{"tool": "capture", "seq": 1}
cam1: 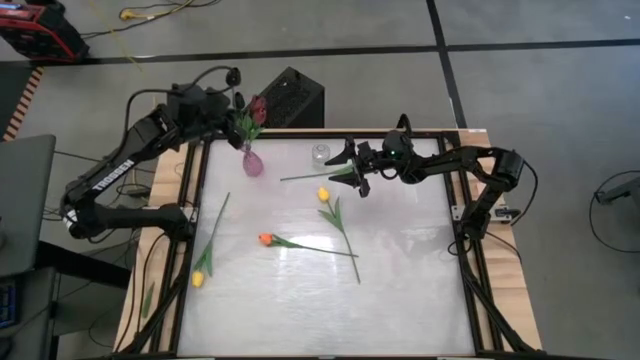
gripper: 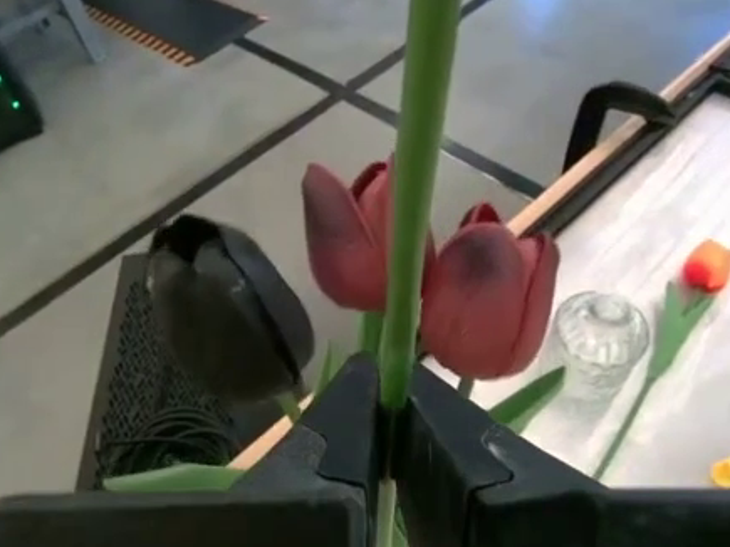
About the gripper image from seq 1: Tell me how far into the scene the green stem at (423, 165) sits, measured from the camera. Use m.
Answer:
About 0.07 metres.
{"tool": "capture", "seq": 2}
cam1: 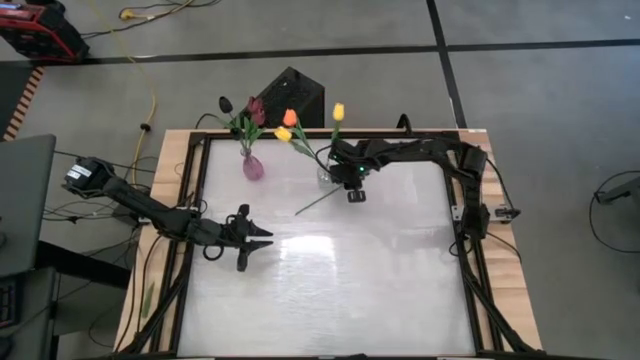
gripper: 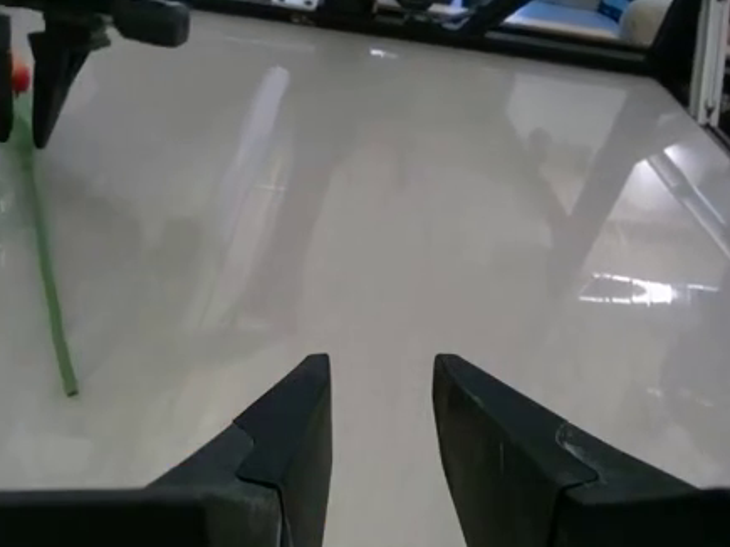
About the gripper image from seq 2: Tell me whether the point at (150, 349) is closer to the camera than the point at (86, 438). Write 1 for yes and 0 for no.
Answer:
0
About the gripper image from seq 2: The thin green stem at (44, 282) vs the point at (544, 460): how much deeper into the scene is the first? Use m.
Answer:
About 0.20 metres.
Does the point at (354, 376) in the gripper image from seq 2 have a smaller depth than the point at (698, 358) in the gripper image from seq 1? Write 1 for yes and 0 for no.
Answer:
1
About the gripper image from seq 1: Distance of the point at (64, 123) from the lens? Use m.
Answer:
About 2.23 metres.
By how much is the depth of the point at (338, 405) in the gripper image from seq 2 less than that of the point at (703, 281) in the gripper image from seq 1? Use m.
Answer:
0.24 metres.
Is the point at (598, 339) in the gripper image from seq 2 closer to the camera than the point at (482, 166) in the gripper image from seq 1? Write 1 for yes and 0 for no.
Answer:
1
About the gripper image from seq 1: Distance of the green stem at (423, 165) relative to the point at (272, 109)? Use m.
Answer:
About 2.26 metres.
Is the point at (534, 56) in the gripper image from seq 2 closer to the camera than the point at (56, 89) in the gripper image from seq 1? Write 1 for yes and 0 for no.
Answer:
1
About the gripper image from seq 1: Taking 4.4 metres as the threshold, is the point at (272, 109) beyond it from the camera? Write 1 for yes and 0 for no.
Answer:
0
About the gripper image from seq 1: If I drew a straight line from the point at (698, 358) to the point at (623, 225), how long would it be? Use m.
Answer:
About 0.15 metres.
